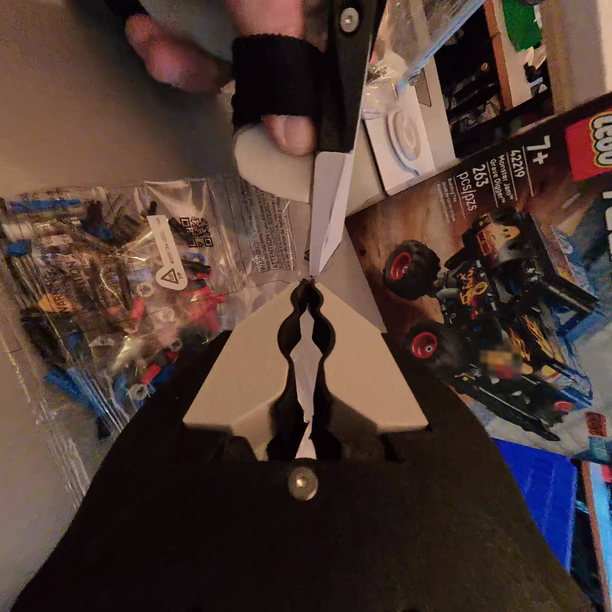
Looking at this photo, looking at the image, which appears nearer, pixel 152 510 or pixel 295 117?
pixel 152 510

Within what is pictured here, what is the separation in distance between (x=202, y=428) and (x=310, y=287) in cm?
7.8

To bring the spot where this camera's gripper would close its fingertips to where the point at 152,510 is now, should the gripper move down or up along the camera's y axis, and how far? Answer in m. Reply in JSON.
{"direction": "down", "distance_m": 0.051}

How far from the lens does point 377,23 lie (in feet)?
0.312

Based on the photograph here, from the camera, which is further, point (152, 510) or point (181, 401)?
point (181, 401)

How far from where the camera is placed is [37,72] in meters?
0.120

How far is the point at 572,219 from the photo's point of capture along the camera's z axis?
152 millimetres

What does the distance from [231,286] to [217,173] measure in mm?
77

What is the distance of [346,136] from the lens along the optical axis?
0.332 ft

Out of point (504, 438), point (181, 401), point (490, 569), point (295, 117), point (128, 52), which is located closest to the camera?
point (490, 569)

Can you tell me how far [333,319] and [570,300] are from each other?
0.178 metres

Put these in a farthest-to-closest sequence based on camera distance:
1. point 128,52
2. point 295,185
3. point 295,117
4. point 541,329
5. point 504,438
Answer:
point 504,438, point 541,329, point 128,52, point 295,185, point 295,117

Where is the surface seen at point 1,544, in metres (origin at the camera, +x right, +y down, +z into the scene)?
(-0.119, 0.093, 0.101)

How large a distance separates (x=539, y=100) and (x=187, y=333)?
1.425 metres

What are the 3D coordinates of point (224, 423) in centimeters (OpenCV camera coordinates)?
(-2.0, 2.9, 6.4)

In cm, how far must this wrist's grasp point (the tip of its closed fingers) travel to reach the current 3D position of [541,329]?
17.9

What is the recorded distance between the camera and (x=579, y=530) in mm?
1607

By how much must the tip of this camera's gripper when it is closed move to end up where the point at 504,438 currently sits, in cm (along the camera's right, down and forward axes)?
(19.6, 14.6, 10.1)

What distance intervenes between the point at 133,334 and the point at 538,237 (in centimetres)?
24.9

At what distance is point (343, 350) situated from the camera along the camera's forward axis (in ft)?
0.283

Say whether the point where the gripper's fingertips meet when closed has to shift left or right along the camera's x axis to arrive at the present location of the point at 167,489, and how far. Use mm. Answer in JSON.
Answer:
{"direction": "left", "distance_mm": 27}

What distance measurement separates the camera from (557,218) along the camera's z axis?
0.510 feet

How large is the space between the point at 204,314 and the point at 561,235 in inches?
8.86

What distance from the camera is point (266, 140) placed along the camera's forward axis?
11.5 cm

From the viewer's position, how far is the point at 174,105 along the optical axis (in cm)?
15.9

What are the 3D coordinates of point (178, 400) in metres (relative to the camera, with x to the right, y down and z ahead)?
(-0.034, 0.025, 0.069)
